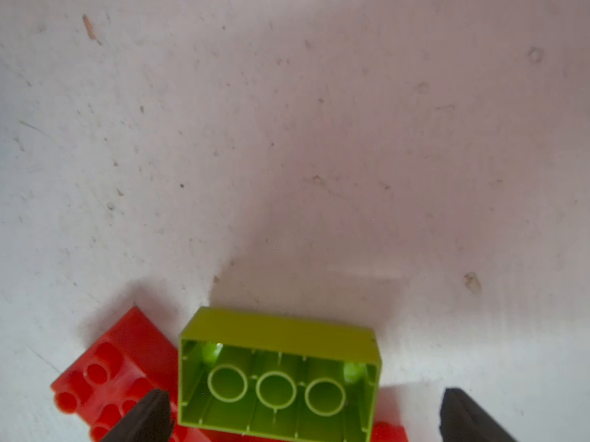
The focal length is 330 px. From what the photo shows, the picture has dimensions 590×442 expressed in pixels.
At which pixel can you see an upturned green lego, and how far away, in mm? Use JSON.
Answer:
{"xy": [277, 378], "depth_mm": 114}

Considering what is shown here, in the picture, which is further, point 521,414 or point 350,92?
point 521,414

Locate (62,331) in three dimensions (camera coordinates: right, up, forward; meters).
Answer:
(-0.093, -0.041, 0.136)

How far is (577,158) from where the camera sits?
104mm

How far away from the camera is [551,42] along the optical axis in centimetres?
9.8

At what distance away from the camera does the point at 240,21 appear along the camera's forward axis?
104mm

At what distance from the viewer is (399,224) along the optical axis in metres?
0.115

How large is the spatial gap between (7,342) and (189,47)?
133 millimetres

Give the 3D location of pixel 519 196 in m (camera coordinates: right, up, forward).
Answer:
(0.075, 0.008, 0.109)

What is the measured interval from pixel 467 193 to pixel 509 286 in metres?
0.036

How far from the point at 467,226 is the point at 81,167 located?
136 millimetres

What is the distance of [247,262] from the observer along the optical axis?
12.3 cm

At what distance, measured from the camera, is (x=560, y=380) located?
12.2 cm

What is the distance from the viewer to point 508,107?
0.337 feet

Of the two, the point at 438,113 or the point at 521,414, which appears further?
the point at 521,414

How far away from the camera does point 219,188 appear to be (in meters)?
0.117

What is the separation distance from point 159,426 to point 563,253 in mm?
134
